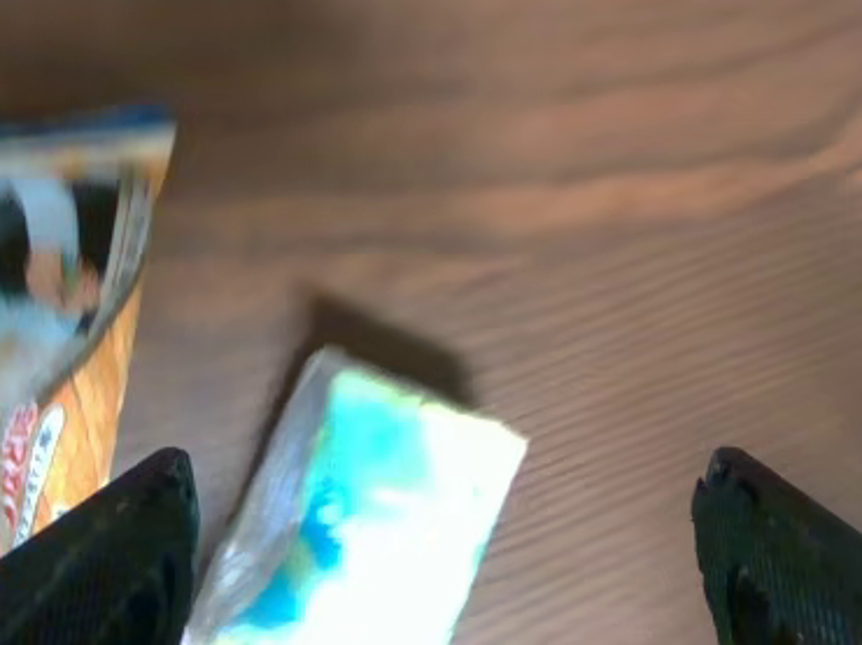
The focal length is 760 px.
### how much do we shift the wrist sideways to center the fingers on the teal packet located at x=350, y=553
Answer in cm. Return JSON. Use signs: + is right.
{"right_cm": -1.7}

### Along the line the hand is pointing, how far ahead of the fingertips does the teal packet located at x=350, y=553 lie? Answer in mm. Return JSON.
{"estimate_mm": 38}

